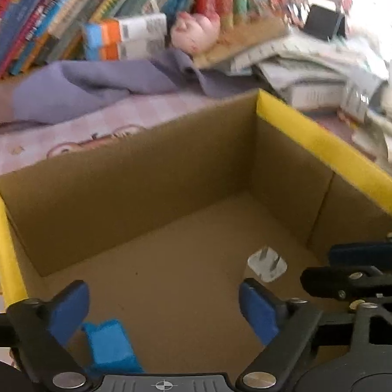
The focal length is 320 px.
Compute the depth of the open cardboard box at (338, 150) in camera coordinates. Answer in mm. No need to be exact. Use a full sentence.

Measured from the camera, the open cardboard box at (338, 150) is 225 millimeters away.

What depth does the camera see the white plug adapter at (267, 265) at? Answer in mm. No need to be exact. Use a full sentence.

From the lens, the white plug adapter at (267, 265) is about 252 millimeters away.

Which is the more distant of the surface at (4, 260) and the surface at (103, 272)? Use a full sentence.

Seen from the camera, of the surface at (4, 260) and the surface at (103, 272) the further one is the surface at (103, 272).

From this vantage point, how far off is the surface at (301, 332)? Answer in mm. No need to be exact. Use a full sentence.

In this image, the depth of the surface at (301, 332) is roughly 79 millimeters.

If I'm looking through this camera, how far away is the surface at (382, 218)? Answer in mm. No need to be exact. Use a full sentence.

In camera coordinates, the surface at (382, 218) has a depth of 207 millimeters.

